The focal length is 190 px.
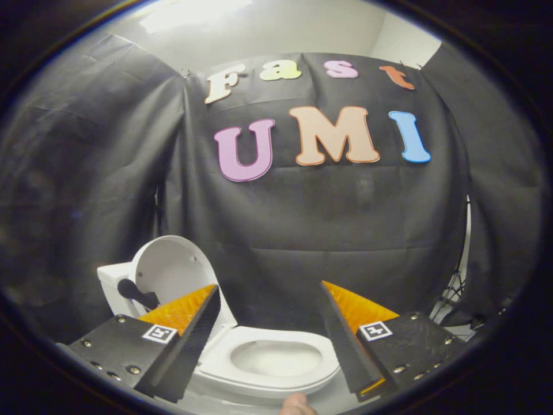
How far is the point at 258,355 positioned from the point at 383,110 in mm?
1144

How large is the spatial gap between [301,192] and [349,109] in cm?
49.0

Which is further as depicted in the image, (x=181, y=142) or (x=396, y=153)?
(x=181, y=142)

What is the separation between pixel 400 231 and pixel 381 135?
0.446m

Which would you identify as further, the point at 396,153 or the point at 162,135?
the point at 162,135

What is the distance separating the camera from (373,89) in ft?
2.159

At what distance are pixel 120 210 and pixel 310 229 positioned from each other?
0.759 meters

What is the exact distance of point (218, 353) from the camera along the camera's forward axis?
341 mm

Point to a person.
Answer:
(296, 405)

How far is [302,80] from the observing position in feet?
2.491

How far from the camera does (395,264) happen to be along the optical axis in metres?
0.571

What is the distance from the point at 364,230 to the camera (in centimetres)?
61.8

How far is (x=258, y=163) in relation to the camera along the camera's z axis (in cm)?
76.2

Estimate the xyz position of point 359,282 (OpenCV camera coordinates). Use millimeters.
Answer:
(305, 309, 594)

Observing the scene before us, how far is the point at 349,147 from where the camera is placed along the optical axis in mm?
668

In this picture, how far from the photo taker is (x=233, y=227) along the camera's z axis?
2.469 ft

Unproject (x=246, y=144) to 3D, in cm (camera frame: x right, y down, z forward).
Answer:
(-13.0, -32.0, 79.2)
